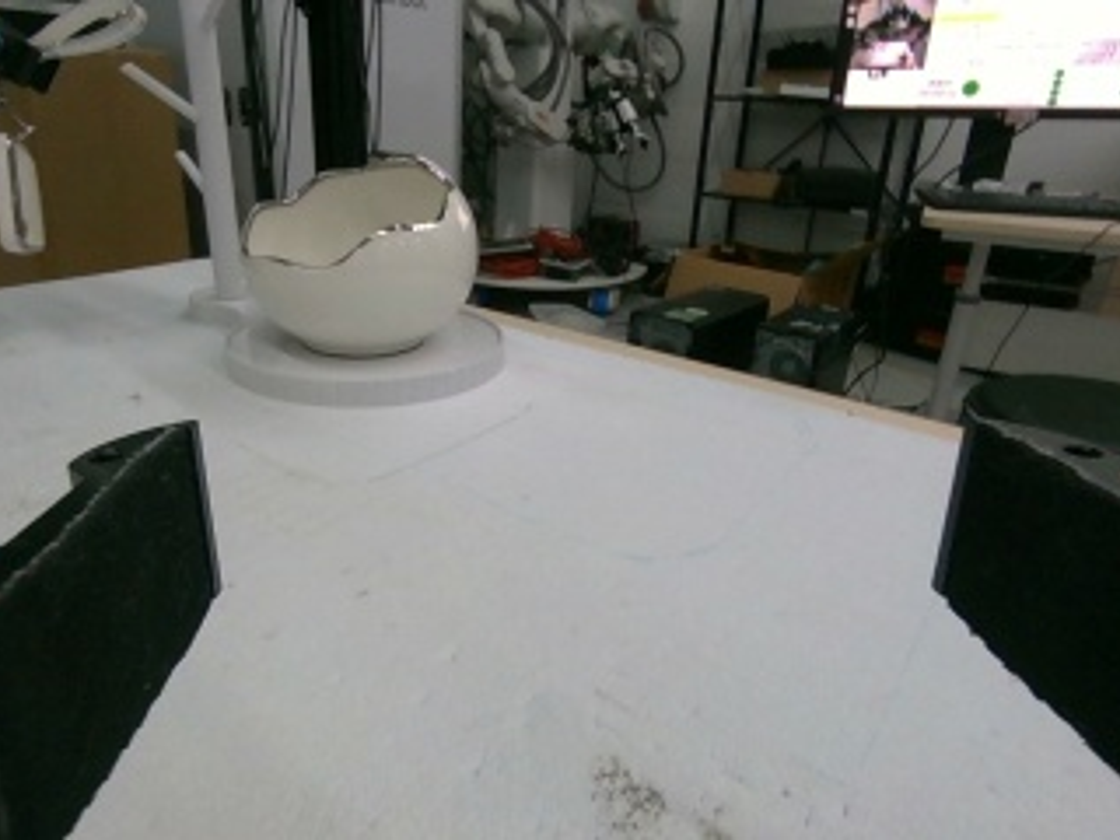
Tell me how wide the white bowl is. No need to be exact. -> 126 millimeters.
